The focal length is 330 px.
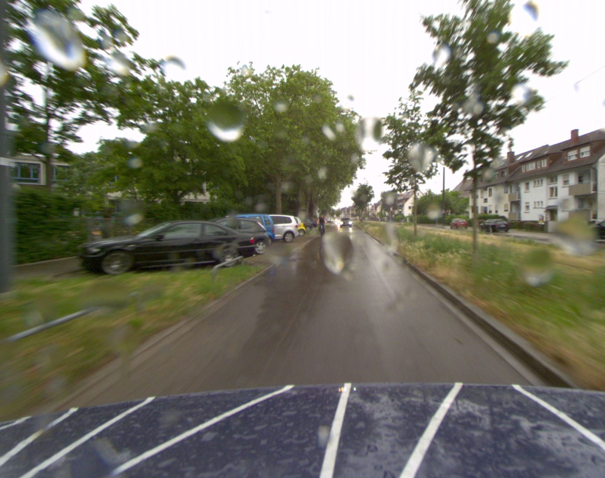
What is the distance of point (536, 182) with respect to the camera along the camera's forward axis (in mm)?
38641

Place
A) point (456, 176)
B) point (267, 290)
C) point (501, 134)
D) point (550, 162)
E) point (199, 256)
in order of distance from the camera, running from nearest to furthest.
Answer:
point (501, 134), point (456, 176), point (267, 290), point (199, 256), point (550, 162)

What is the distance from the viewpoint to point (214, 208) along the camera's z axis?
77.3ft

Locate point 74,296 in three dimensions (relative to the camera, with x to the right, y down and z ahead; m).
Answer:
(-4.10, 1.02, 6.79)

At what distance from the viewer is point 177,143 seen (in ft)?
56.2

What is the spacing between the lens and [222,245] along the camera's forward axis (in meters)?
10.0

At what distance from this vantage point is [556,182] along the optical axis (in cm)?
3481

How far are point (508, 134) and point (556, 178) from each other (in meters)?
39.1

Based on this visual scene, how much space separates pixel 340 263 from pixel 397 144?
5.40 m

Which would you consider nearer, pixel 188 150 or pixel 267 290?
pixel 267 290

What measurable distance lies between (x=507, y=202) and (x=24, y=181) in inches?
2604

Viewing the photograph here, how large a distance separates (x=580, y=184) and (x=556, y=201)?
16.9ft

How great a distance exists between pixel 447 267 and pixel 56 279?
931 cm

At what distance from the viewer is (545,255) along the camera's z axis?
1177 cm

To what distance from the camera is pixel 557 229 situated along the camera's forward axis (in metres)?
28.9

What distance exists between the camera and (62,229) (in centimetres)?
1182

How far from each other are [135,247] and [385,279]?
6.35 metres

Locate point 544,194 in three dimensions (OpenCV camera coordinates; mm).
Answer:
(30311, -5441, 36662)

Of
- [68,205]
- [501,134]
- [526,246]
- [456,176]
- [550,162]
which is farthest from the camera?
[550,162]

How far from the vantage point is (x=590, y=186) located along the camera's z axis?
2868cm

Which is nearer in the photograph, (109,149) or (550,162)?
(109,149)

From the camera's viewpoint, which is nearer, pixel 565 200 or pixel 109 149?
pixel 109 149

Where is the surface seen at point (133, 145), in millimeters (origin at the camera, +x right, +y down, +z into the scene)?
(-8263, -4738, 17588)
